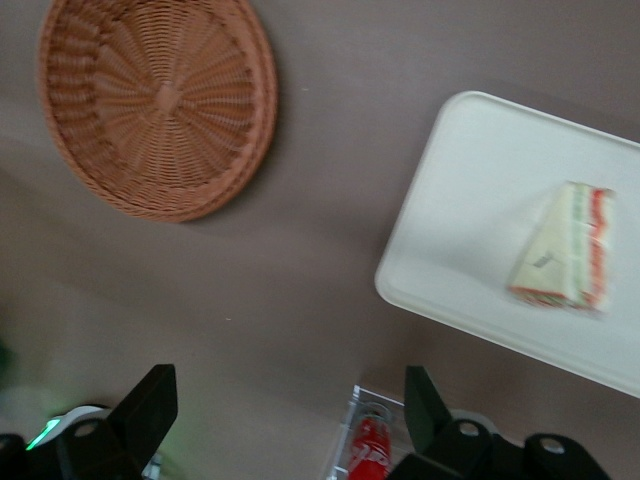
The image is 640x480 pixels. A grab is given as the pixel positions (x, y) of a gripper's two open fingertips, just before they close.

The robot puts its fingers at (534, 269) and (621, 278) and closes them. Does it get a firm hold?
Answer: Yes

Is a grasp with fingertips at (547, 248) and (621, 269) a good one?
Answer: Yes

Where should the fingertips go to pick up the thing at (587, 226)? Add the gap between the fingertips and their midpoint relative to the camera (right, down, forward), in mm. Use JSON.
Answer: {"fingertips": [[534, 267], [623, 274]], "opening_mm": 87, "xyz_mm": [271, 27, 410]}

